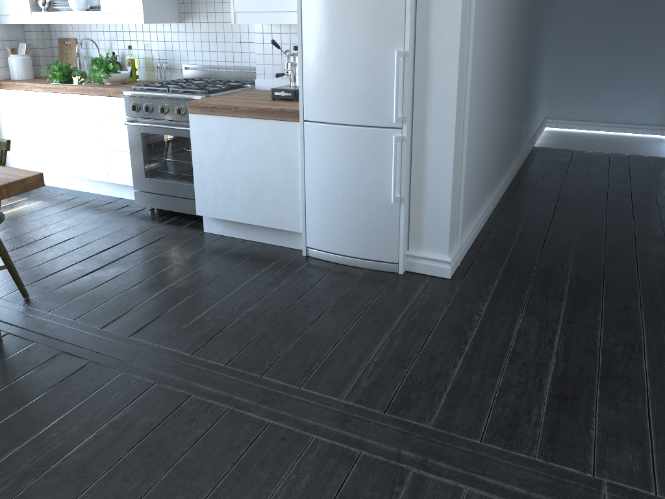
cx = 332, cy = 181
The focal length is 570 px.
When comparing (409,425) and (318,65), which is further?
(318,65)

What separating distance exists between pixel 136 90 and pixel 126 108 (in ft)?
0.49

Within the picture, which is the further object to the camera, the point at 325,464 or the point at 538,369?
the point at 538,369

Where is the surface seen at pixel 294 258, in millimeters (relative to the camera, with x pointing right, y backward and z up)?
(-224, -3376, -458)

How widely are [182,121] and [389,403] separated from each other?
7.90 ft

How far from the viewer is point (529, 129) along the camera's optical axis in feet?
19.3

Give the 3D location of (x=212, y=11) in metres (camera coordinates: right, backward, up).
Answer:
(-0.90, -4.25, 1.26)

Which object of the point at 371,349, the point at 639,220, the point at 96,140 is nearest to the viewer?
the point at 371,349

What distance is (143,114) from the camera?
3.93 metres

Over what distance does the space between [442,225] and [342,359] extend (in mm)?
1010

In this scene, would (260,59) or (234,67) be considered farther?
(234,67)

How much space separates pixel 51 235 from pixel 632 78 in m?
6.34

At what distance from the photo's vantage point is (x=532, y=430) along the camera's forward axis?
1.97 metres

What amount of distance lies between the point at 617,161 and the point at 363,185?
360cm

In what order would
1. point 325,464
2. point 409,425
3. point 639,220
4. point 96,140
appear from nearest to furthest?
point 325,464, point 409,425, point 639,220, point 96,140

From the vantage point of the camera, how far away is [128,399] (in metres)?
2.14

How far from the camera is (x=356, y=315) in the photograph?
2.73 metres

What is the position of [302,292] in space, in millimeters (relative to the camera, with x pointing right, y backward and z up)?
(-153, -2961, -577)

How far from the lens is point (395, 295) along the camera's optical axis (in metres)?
2.92

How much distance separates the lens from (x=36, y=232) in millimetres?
3822

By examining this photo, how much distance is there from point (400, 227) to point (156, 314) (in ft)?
4.33

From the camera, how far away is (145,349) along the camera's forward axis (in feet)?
8.07

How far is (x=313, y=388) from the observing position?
219 cm
